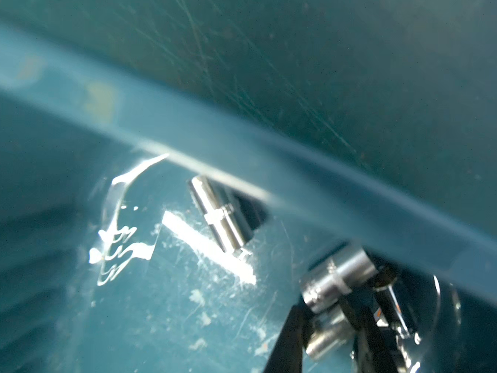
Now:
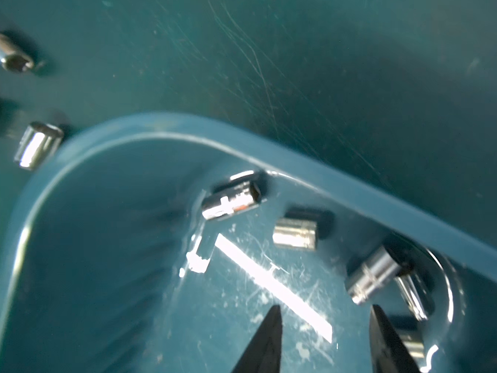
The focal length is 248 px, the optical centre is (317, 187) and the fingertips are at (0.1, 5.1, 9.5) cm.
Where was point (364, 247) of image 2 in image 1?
[333, 236]
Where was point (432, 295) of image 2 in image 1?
[417, 308]
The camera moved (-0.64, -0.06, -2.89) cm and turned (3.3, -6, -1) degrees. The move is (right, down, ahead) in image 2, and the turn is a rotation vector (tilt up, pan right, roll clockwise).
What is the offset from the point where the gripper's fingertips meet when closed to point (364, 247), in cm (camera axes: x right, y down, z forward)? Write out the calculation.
In image 1: (333, 236)
Lens distortion: small
With the camera's turn undone = (333, 236) rotated by (-3.3, 6, 1) degrees = (359, 252)
Shift in x = 359 − 364 = -5 px, too small to triangulate
Estimated depth ≈ 11.6 cm
Right of the camera ≈ 2.2 cm
Down from the camera ≈ 2.6 cm
Offset = (right, down, depth) − fingertips = (2.2, 2.6, 11.6) − (0.1, 5.1, 9.5) = (2.1, -2.5, 2.1) cm
Between the fingers? no
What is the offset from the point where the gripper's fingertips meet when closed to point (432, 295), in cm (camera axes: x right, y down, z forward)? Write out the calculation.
In image 1: (417, 308)
Lens distortion: small
With the camera's turn undone = (417, 308) rotated by (-3.3, 6, 1) degrees = (450, 335)
Shift in y = 335 − 295 = 40 px
Pixels from centre = 335 − 187 = 148 px
Depth = (focal length × move down − pixels from centre × move ahead) / shift = (248 × (-0.06) − 148 × (-2.89)) / 40 = (-14.88 − (-427.72)) / 40 = 412.84 / 40 = 10.3 cm
Right of the camera ≈ 4.7 cm
Down from the camera ≈ 4.2 cm
Offset = (right, down, depth) − fingertips = (4.7, 4.2, 10.3) − (0.1, 5.1, 9.5) = (4.6, -0.9, 0.8) cm
Between the fingers? maybe
